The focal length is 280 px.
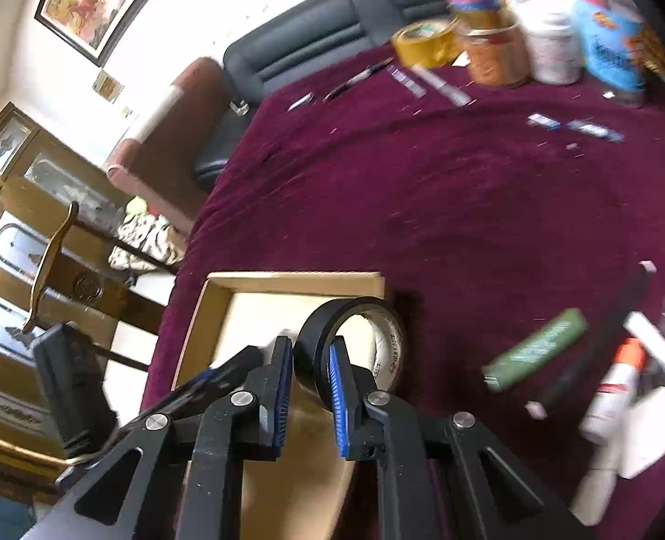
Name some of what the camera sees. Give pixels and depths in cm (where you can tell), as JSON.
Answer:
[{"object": "black tape", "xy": [350, 338]}, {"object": "orange cap", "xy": [630, 353]}, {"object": "box", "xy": [295, 280], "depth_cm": 22.9}, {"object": "green tube", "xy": [535, 349], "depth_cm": 14.7}]

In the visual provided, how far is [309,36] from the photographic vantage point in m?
0.971

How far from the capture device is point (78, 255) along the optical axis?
188.7cm

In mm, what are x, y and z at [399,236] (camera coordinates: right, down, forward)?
(58, -29, 241)

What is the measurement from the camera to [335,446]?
182 millimetres

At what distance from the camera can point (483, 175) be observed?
22.1 cm

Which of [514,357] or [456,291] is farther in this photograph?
[456,291]

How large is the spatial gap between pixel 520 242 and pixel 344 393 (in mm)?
184

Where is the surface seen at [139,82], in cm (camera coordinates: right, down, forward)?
(-139.1, -141.2, 138.2)

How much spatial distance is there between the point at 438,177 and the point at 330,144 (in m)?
0.165

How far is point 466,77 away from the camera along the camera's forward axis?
0.279 meters

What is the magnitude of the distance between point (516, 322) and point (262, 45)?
151.7 centimetres

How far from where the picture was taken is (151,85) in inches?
55.86

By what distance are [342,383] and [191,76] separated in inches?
67.92

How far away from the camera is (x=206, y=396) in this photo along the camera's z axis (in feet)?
0.433

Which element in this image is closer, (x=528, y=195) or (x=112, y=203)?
(x=528, y=195)

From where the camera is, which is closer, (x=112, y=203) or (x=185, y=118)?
(x=185, y=118)

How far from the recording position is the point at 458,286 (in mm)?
197
